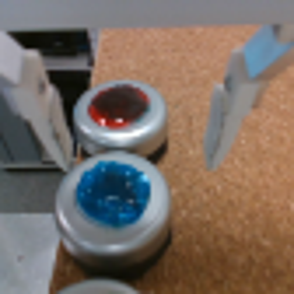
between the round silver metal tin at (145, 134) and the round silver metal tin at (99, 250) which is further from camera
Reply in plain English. the round silver metal tin at (145, 134)
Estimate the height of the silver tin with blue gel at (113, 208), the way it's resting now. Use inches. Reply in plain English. I'd say 1.8 inches.
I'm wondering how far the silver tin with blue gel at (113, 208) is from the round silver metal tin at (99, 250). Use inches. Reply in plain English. 0.9 inches or so.
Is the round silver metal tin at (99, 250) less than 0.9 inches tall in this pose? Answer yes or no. No.
